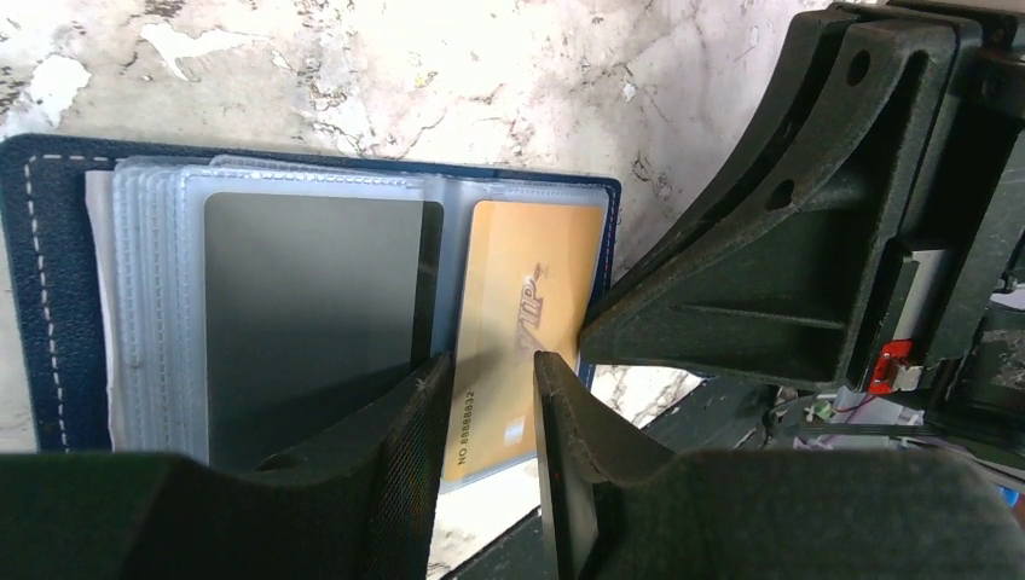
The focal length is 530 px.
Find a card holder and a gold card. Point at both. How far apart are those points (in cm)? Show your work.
Card holder: pixel (35, 301), depth ≈ 9.3 cm
Gold card: pixel (520, 290), depth ≈ 15.8 cm
Gap in the image plane ≈ 8.7 cm
Depth gap = 15.8 - 9.3 = 6.5 cm
Straight-line distance = √(gap in the image plane² + depth gap²) = √(8.7² + 6.5²) = 10.9 cm
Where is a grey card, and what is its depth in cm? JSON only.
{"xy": [314, 301], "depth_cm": 11.9}
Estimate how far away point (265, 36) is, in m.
0.106
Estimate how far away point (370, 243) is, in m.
0.124
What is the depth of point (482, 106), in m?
0.143
